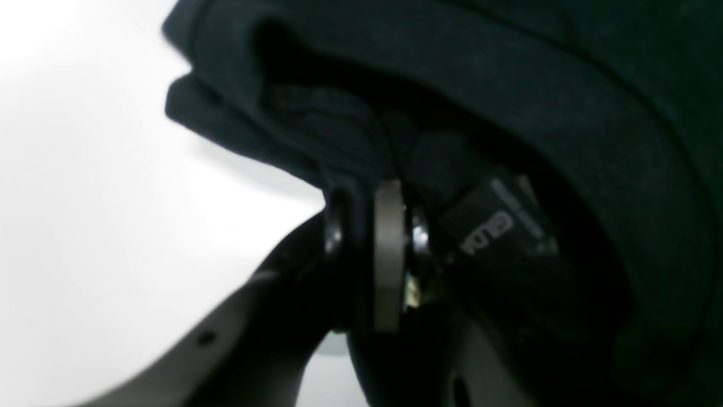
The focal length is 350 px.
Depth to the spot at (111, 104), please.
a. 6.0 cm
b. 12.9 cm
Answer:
b.
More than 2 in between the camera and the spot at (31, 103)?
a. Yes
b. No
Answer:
a.
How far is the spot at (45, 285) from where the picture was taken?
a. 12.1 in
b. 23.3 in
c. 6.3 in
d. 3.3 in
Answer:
c.
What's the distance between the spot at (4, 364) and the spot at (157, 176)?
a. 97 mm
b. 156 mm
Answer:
b.
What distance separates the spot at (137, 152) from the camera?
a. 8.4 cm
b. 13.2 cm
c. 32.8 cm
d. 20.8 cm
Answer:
b.
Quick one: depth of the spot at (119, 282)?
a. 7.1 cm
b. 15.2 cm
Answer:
b.
